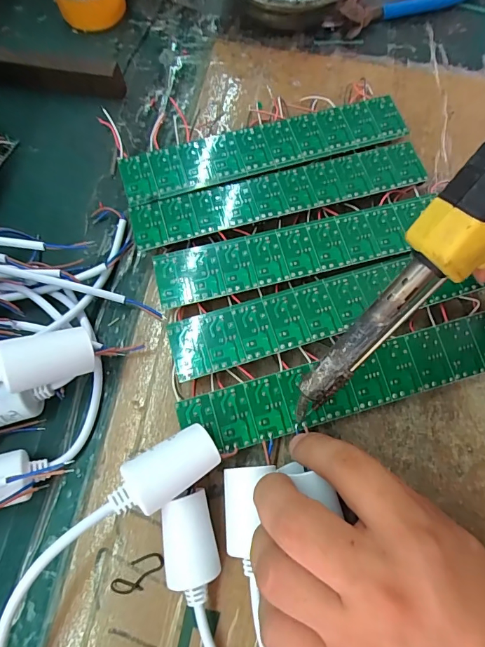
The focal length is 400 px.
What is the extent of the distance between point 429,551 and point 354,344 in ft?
0.294

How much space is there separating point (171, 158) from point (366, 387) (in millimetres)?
200

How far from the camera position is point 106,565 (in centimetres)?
21.8

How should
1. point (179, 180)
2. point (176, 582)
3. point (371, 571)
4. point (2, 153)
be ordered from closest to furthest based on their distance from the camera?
point (371, 571), point (176, 582), point (179, 180), point (2, 153)

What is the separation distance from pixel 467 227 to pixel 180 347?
162mm

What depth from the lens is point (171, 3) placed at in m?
0.362

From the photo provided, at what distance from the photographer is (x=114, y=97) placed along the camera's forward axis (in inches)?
13.02

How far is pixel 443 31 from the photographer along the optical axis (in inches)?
13.46

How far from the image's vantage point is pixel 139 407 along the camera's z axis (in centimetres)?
24.6

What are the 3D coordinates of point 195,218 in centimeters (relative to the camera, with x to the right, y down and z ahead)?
(-2.9, -6.7, 26.8)

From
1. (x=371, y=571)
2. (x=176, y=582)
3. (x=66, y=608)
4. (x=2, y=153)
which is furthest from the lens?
(x=2, y=153)

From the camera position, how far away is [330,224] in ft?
0.863

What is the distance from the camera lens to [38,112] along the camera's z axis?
0.330 meters

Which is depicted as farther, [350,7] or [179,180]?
[350,7]

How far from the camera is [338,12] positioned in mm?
340

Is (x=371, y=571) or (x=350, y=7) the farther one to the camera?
(x=350, y=7)

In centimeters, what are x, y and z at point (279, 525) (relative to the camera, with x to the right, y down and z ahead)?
(1.5, 8.0, 15.2)

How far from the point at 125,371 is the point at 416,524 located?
0.184 meters

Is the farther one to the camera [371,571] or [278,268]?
[278,268]

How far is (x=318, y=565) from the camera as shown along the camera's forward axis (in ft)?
0.470

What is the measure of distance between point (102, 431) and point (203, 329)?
8.7cm

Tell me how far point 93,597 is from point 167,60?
381 millimetres

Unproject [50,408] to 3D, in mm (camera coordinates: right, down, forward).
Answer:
(-117, 54, 254)
